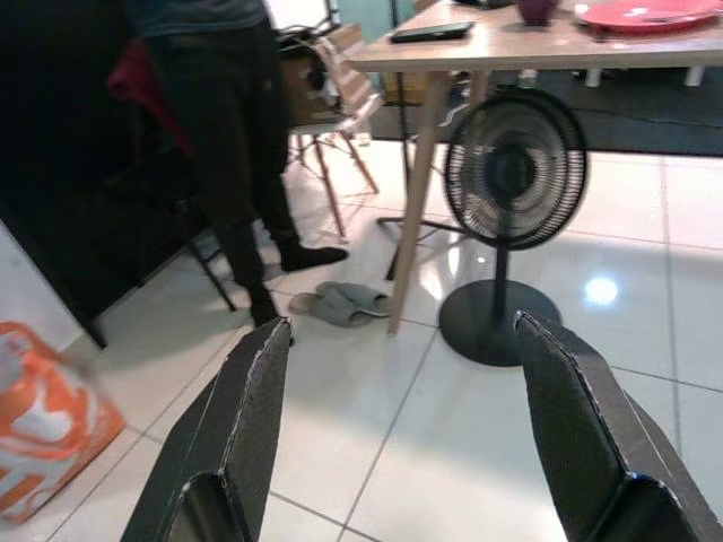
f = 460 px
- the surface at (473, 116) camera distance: 0.894 m
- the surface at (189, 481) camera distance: 0.065 m
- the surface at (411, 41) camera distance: 0.903 m
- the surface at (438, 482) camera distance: 0.878 m
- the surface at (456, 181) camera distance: 0.939 m
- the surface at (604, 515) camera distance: 0.070 m
